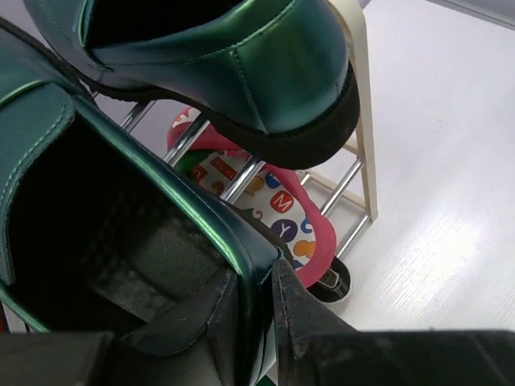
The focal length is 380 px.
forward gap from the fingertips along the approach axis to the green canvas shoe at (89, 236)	31 mm
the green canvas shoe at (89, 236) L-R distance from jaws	left 85 mm
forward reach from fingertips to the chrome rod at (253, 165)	99 mm
